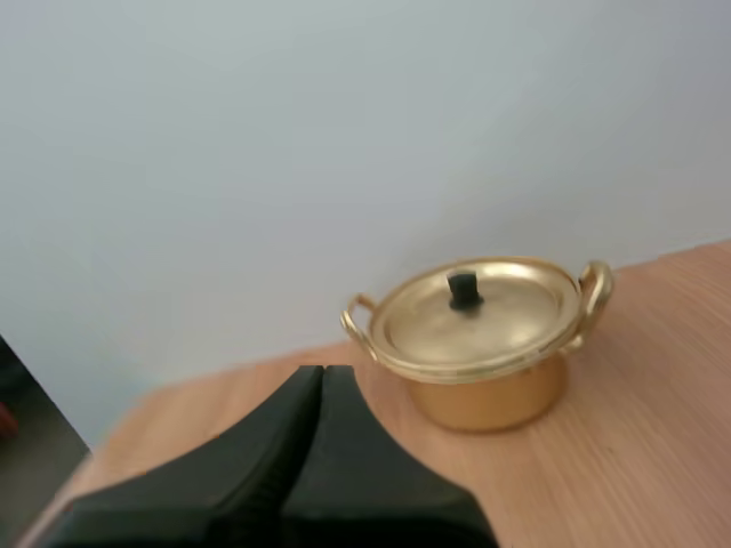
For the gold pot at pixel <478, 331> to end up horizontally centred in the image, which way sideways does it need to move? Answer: left
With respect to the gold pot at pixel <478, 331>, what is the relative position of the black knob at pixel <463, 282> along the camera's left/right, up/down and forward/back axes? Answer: left by 7 millimeters; up by 35 millimeters; forward by 20 millimeters
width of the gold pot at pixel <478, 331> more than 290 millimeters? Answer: no
